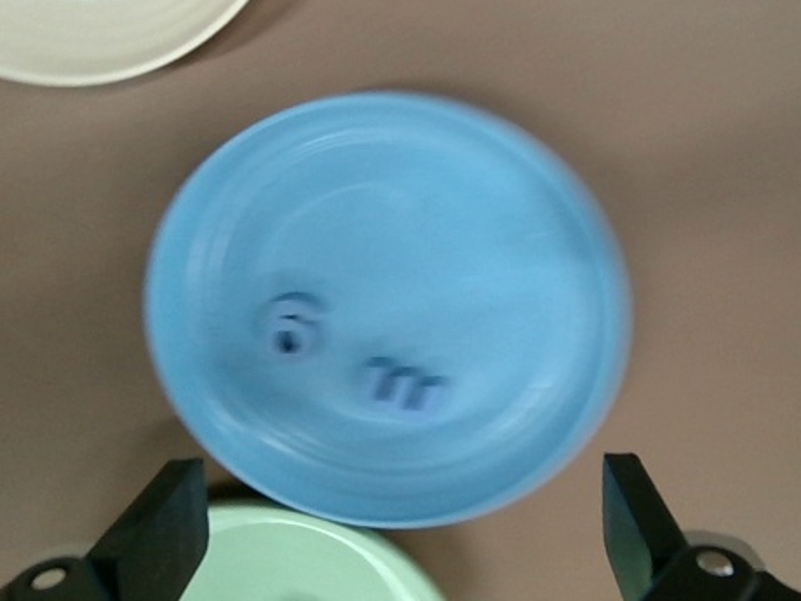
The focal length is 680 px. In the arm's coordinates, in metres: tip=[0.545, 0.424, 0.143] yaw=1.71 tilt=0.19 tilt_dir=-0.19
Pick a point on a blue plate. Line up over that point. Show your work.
Blue plate: pixel (389, 298)
Going straight down, the gripper lands at: (440, 266)
Gap right in the picture ≈ -0.023 m
Gap up in the picture ≈ -0.016 m
Picture right, in the arm's axes = (cos(yaw), sin(yaw)) = (cos(1.71), sin(1.71)) = (-0.139, 0.990)
Picture up, in the arm's axes = (-sin(yaw), cos(yaw)) = (-0.990, -0.139)
Move = gap right × picture right + gap up × picture up = -0.023 × (-0.139, 0.990) + (-0.016) × (-0.990, -0.139) = (0.019, -0.021) m
Target = tip + move = (0.545, 0.424) + (0.019, -0.021) = (0.564, 0.403) m
Length of the move = √(0.019² + (-0.021)²) = 0.028 m
Lined up before the move (within 0.02 m)? 0.028 ≥ 0.02, so no
